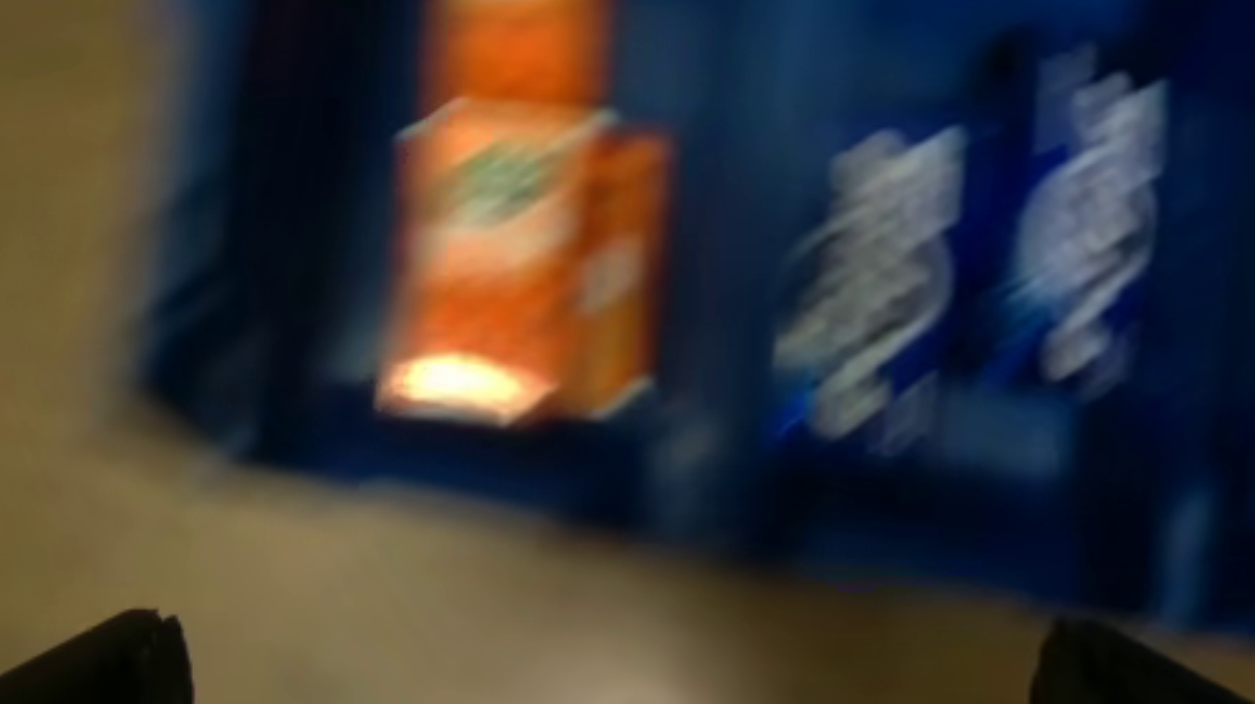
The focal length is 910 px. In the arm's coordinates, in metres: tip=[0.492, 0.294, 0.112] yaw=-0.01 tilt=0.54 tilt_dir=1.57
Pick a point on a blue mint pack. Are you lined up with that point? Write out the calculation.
Blue mint pack: pixel (869, 260)
Where the gripper would land: (629, 505)
Offset right in the picture ≈ 0.052 m
Offset up in the picture ≈ 0.055 m
Picture right, in the arm's axes = (cos(yaw), sin(yaw)) = (cos(-0.01), sin(-0.01)) = (1.000, -0.010)
Picture up, in the arm's axes = (-sin(yaw), cos(yaw)) = (0.010, 1.000)
Move = offset right · picture right + offset up · picture up = 0.052 · (1.000, -0.010) + 0.055 · (0.010, 1.000) = (0.053, 0.054) m
Target = tip + move = (0.492, 0.294) + (0.053, 0.054) = (0.545, 0.348) m
Length of the move = √(0.053² + 0.054²) = 0.076 m
Lined up (within 0.02 m)? 0.076 ≥ 0.02, so no
